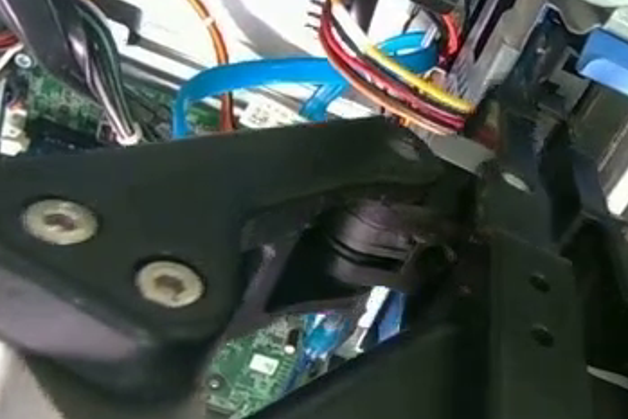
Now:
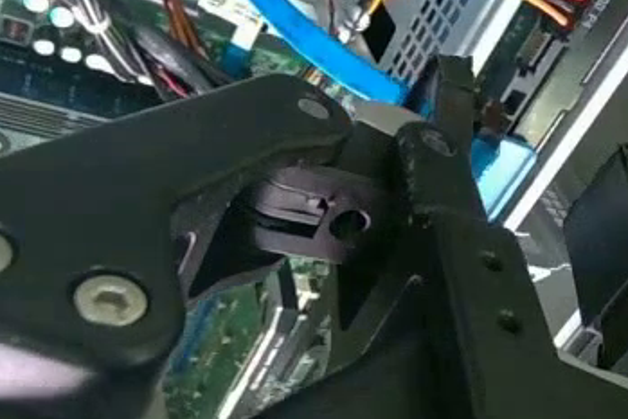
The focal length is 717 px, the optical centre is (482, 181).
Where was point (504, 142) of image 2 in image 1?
hidden
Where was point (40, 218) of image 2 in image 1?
on the gripper
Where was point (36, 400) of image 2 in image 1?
on the gripper
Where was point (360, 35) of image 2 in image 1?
hidden
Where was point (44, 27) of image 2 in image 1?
hidden
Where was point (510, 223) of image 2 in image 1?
hidden
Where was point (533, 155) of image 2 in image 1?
hidden
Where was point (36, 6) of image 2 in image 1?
hidden
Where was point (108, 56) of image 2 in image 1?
hidden
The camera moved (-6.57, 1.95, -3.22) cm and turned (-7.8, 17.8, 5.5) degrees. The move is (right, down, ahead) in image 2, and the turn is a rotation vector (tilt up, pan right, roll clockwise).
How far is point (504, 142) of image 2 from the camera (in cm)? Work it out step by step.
In image 1: hidden, so can't triangulate
Depth by eye ≈ 20.3 cm
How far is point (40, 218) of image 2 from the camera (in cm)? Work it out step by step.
In image 1: it moves with the camera, so can't triangulate
Depth by eye ≈ 6.7 cm
